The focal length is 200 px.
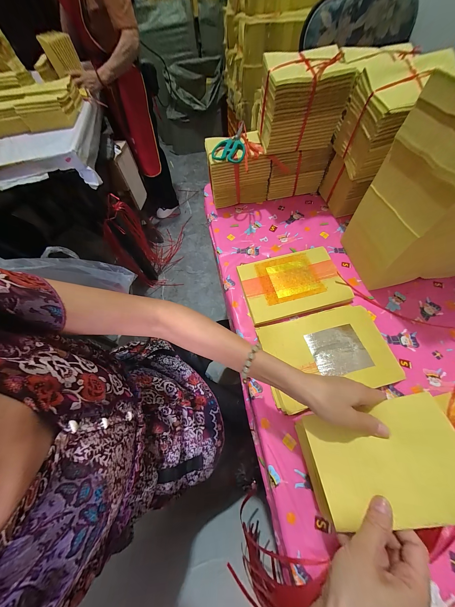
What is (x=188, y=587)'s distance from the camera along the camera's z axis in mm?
416

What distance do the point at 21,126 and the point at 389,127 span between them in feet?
4.089

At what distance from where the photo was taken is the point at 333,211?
582 mm

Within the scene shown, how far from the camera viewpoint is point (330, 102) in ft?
1.381

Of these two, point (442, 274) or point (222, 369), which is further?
point (222, 369)

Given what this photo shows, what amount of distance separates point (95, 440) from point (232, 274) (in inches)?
15.58

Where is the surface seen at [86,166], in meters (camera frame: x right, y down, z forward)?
(-0.537, -0.522, 0.763)

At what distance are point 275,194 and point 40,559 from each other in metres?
0.751

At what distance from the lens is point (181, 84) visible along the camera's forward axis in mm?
1768

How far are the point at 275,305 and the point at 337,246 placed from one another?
0.255m

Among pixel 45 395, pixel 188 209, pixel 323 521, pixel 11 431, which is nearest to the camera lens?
pixel 11 431

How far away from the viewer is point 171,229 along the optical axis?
165.1 centimetres

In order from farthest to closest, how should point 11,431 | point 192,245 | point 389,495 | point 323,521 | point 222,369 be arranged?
point 192,245, point 222,369, point 323,521, point 389,495, point 11,431

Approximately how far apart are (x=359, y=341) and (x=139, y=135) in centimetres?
157.5

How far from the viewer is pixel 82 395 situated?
0.235 metres

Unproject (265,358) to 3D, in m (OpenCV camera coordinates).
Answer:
(0.051, 0.073, 0.268)

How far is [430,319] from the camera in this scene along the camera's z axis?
42.9 cm

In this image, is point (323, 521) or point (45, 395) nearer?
point (45, 395)

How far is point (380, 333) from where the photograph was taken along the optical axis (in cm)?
42.5

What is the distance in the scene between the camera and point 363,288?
18.81 inches

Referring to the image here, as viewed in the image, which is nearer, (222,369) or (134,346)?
(134,346)

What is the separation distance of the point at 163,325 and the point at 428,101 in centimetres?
49.5

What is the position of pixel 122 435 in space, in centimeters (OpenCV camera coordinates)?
(-14.4, 18.1, 27.5)
